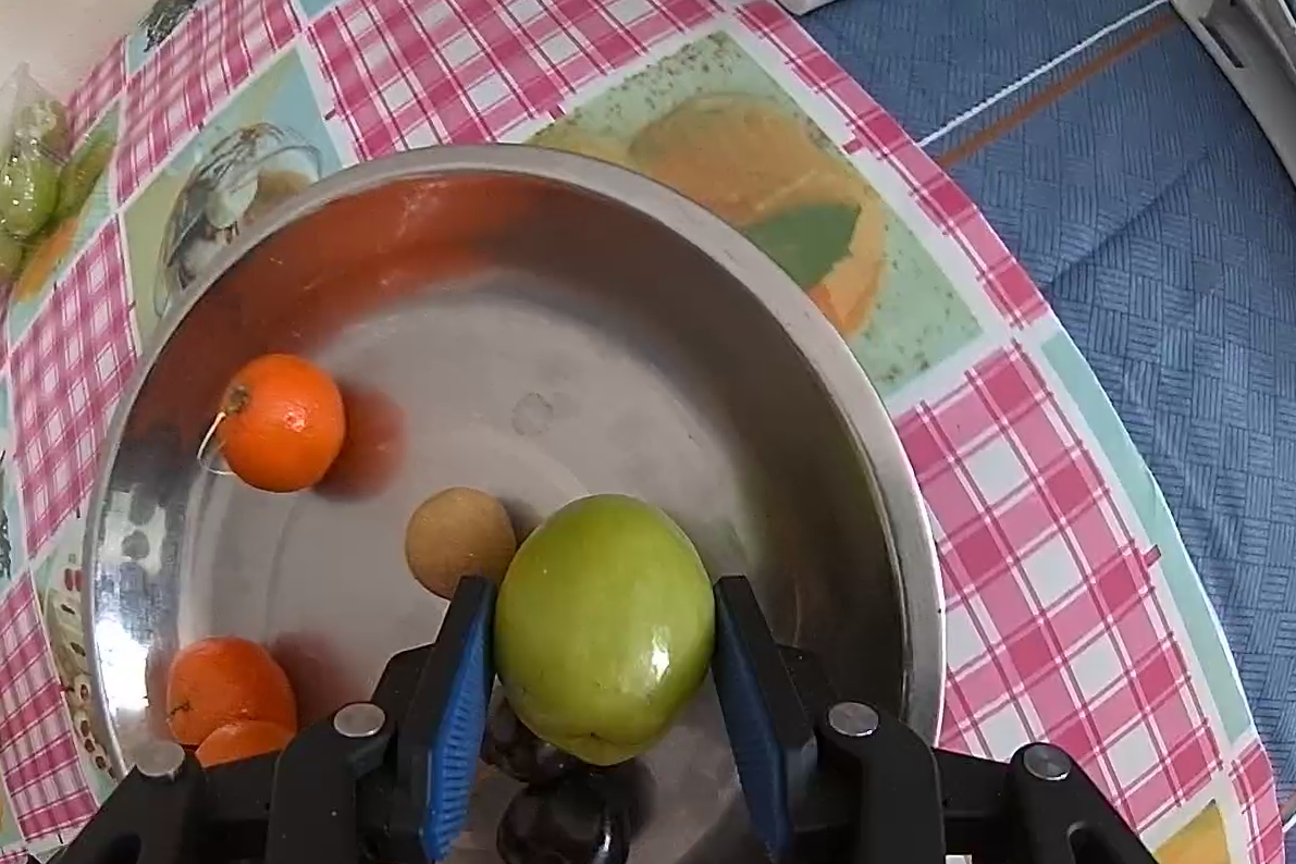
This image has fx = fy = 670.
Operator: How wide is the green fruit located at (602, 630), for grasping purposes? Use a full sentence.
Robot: Measured across, the green fruit located at (602, 630) comes to 3.7 cm.
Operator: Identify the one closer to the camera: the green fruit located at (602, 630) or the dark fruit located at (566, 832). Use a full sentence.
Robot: Weighing the green fruit located at (602, 630) against the dark fruit located at (566, 832) for camera distance, the nearer is the green fruit.
